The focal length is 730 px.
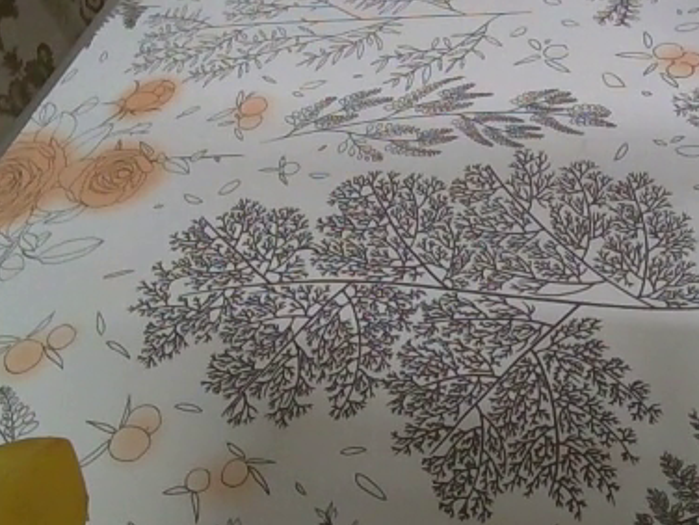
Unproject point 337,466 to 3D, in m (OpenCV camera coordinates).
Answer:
(-0.002, 0.047, 0.173)

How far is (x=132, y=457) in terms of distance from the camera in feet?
0.615

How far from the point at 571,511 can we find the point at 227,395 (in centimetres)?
8.8

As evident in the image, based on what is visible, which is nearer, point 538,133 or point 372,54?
point 538,133

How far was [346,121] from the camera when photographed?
0.788 feet

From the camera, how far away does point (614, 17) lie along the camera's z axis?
0.788 feet

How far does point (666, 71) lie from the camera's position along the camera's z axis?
8.63 inches

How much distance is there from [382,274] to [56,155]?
0.447ft

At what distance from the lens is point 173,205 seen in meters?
0.236

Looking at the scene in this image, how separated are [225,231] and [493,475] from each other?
109mm

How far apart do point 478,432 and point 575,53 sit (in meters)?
0.136

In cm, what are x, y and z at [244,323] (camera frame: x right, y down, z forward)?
(-2.8, 1.6, 20.3)

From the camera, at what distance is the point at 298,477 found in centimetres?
17.3

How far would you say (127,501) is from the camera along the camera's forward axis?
0.181m

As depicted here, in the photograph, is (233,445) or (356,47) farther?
(356,47)

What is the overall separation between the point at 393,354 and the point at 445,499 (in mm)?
39

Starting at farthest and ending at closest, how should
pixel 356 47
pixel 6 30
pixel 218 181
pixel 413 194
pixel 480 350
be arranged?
pixel 6 30 > pixel 356 47 > pixel 218 181 > pixel 413 194 > pixel 480 350

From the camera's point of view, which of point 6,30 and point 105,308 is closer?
point 105,308

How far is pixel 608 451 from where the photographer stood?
0.158m

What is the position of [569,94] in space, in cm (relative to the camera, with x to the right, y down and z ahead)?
(7.1, -5.4, 22.3)

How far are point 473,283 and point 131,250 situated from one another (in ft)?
0.349

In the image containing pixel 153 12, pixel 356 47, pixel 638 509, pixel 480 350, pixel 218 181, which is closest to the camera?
pixel 638 509

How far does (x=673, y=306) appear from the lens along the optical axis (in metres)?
0.173
